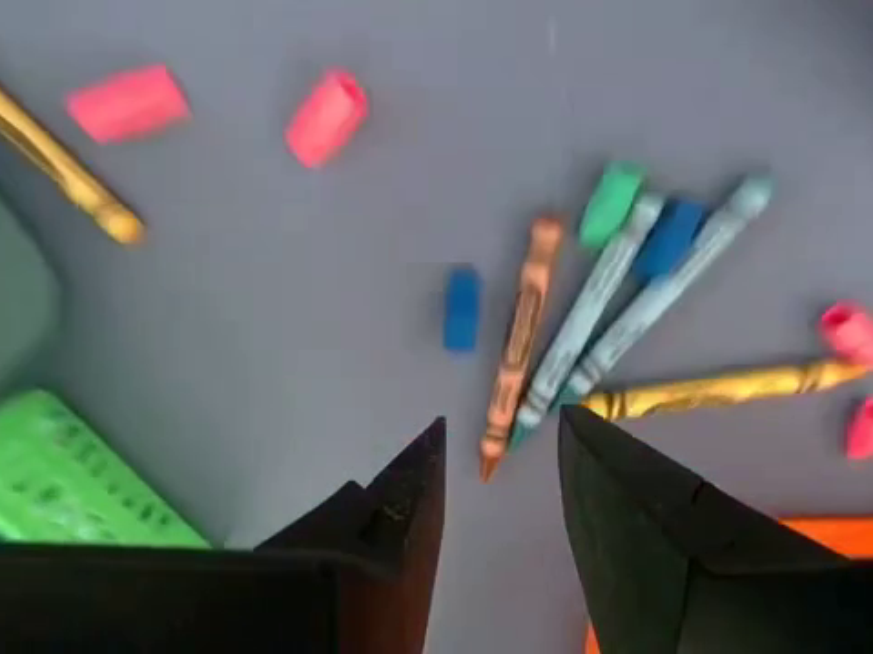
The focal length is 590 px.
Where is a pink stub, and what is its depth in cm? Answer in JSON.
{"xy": [130, 106], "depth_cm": 14.8}
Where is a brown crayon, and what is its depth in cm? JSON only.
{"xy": [547, 224], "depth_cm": 16.4}
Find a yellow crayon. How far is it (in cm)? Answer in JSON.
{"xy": [733, 388], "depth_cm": 18.4}
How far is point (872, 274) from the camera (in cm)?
17.6
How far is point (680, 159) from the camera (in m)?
0.163
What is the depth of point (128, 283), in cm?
17.6
